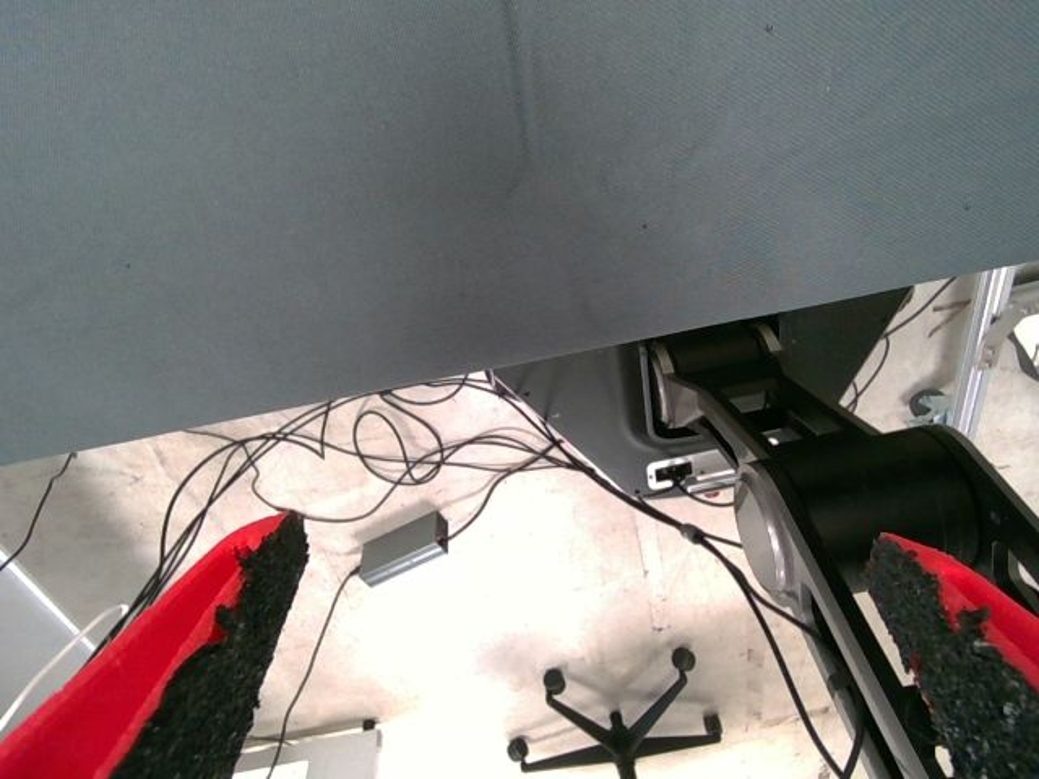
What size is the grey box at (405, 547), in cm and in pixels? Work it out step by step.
True span ≈ 22.1 cm
Opposite edges: (360, 568), (445, 530)
Span in pixels = sqrt((445 - 360)^2 + (568 - 530)^2) = 93 px
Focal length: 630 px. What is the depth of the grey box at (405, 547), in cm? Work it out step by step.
Depth = focal length * true span / span in pixels = 630 * 22.1 / 93 = 149.7 cm
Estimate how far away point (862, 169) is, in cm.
19.8
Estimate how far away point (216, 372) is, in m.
0.214
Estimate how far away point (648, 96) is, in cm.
18.0
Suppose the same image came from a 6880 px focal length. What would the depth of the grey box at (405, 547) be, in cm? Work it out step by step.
Depth = focal length * true span / span in pixels = 6880 * 22.1 / 93 = 1634.9 cm
